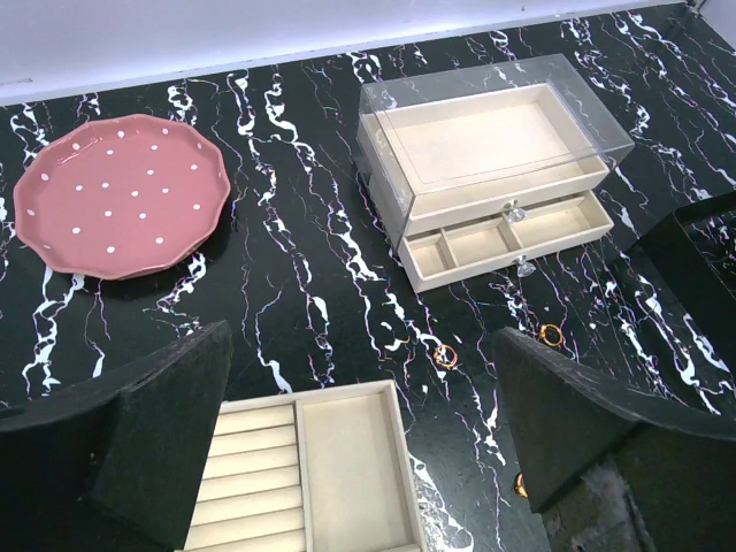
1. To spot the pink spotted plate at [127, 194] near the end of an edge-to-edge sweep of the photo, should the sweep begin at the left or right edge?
Right
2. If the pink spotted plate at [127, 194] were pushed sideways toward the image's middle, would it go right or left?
Right
